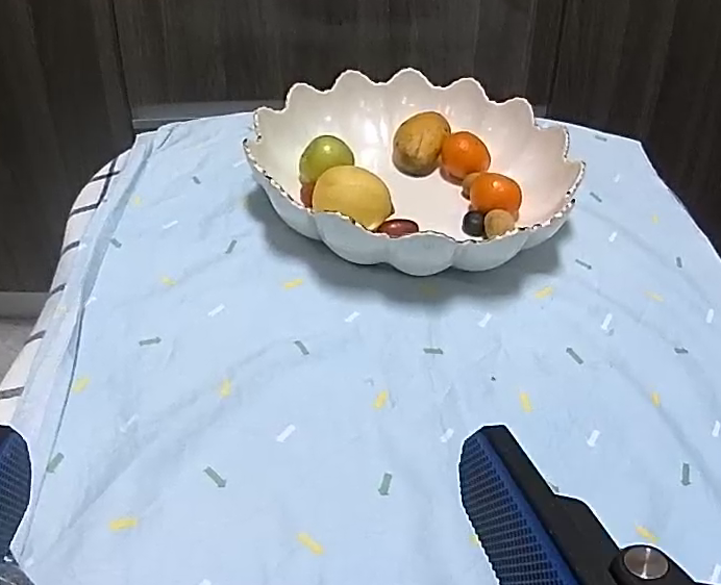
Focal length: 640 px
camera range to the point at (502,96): 846mm
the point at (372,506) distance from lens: 338mm
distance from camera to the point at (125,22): 730mm
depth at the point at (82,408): 367mm
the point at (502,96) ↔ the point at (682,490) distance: 633mm
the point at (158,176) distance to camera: 573mm
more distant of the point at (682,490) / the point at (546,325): the point at (546,325)
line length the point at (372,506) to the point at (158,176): 381mm
